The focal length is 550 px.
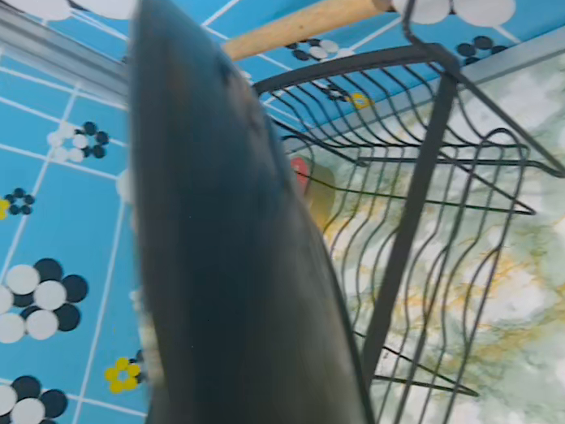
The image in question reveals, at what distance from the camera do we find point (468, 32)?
525 millimetres

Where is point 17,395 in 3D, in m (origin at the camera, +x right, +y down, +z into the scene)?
(-0.326, 0.221, 0.724)

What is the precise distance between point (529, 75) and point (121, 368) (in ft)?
2.069

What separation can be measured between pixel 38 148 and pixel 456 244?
21.91 inches

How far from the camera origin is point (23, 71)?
0.767 m

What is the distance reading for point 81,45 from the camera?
773 millimetres

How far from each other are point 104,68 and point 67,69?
0.043 meters

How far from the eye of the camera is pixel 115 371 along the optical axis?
0.784 m

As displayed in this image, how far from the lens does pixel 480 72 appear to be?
52.8cm

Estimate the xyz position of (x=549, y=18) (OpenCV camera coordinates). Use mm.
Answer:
(239, -160, 473)

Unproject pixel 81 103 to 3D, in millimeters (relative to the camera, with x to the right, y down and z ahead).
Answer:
(-258, -130, 800)

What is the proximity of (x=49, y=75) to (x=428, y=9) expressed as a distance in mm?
507

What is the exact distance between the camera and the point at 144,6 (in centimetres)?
7.8

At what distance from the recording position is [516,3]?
1.550 feet

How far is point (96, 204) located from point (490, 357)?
0.579 meters

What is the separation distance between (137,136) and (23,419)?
2.540 feet

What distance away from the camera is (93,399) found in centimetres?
76.5

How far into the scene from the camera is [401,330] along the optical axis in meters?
0.499
